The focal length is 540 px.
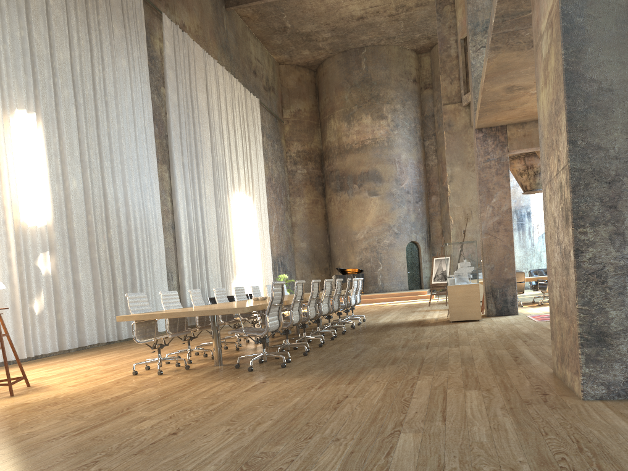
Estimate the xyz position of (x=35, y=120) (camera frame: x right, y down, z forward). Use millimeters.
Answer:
(-5049, -2055, 10214)

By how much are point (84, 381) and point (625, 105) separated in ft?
20.0

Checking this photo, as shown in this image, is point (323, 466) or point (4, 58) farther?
point (4, 58)

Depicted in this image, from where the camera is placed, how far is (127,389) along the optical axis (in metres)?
5.54

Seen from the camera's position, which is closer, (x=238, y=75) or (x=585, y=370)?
(x=585, y=370)

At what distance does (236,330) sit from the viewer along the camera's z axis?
6355 mm

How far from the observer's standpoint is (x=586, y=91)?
3800 mm

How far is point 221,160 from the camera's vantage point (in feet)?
61.1

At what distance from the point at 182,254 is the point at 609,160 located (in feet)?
41.7

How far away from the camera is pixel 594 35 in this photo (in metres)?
3.81

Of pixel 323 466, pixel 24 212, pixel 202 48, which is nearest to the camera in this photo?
pixel 323 466

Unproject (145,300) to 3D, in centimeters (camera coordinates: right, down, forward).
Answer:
(-221, 85, 705)

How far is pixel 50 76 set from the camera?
10.8m

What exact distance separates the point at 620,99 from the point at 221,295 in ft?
23.2

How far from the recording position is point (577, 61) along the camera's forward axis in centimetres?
383

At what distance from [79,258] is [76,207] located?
3.39 ft

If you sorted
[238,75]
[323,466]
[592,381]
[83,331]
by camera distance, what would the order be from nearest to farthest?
[323,466] < [592,381] < [83,331] < [238,75]

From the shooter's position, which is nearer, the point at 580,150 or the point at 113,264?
the point at 580,150

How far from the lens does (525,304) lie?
13990 mm

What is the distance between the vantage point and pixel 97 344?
443 inches

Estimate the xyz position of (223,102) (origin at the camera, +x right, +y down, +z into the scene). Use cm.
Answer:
(-310, -448, 1934)

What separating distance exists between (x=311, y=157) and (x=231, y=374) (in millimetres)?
22088

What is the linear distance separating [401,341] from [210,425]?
4744 mm
